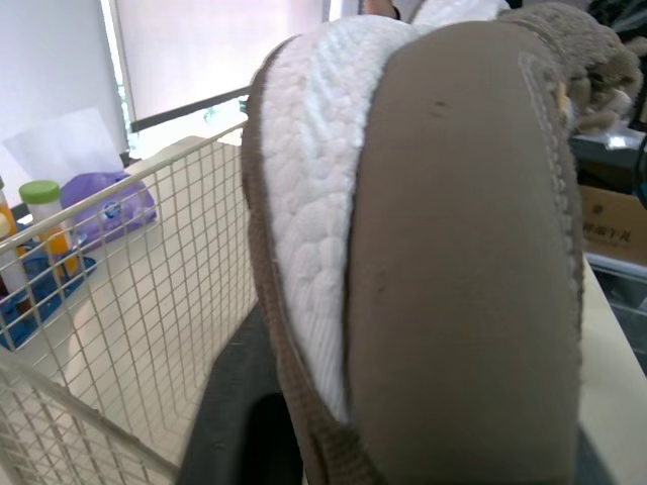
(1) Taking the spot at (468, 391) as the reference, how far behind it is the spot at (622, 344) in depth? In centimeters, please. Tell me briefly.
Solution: Just about 40.8 cm.
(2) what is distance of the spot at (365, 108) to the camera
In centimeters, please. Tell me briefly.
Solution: Roughly 6.4 cm from the viewpoint.
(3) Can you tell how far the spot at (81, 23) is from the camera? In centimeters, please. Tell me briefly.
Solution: It's about 81.3 cm away.
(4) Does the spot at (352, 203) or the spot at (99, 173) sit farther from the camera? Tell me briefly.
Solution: The spot at (99, 173) lies farther out.
